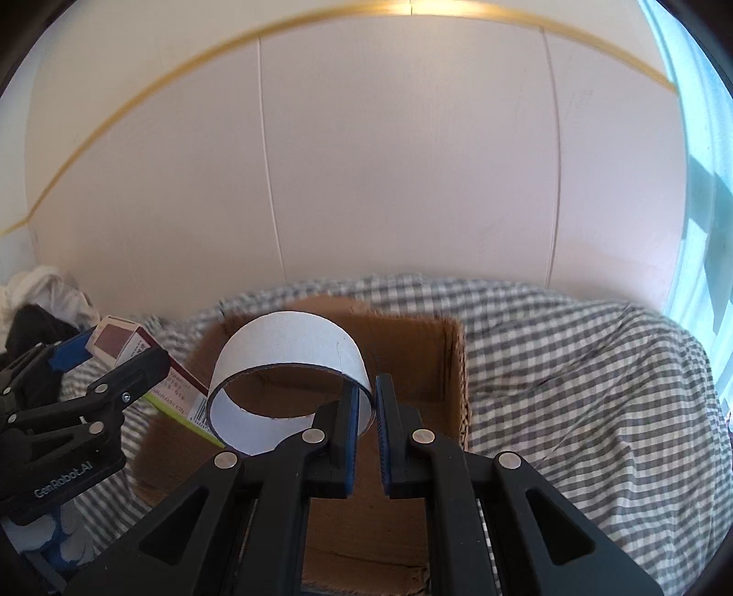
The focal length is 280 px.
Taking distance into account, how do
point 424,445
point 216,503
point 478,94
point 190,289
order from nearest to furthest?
1. point 216,503
2. point 424,445
3. point 478,94
4. point 190,289

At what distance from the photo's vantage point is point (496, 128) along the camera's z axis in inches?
10.71

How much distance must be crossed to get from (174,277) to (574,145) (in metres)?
0.696

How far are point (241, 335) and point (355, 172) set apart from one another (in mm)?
287

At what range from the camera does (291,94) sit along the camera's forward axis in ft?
0.936

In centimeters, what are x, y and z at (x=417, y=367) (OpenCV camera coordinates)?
(5.4, 6.3, 28.6)

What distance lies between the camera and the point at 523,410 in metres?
0.266

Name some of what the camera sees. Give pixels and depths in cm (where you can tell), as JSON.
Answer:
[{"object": "grey-and-white checked cloth", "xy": [573, 367], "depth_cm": 25.9}, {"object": "white tape roll", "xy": [289, 353], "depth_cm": 10.1}, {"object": "medicine box", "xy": [119, 342]}, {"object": "cardboard box", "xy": [412, 367], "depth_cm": 28.8}]

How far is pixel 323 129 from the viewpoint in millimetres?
307

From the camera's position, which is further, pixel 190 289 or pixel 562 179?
pixel 190 289

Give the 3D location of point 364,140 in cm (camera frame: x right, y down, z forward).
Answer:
(-0.1, -20.7, 30.9)

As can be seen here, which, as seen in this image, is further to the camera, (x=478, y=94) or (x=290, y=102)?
(x=290, y=102)

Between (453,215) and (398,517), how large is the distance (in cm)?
36.3

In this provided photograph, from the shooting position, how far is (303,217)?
0.368 meters

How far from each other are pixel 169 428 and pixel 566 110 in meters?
0.604

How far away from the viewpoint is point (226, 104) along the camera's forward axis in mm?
295

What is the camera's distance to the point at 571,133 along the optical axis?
247 millimetres

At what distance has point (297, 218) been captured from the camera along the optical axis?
37.0 cm
